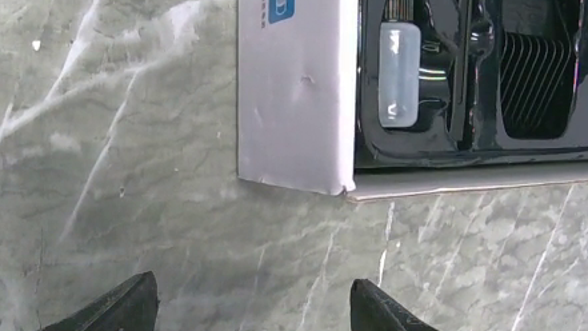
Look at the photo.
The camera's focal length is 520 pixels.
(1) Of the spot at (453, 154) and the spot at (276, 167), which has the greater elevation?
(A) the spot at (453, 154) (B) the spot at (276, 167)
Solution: A
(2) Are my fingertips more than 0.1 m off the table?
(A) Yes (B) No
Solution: B
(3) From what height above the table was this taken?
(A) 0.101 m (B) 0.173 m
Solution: B
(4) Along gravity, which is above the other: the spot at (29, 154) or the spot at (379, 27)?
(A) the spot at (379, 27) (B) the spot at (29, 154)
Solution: A
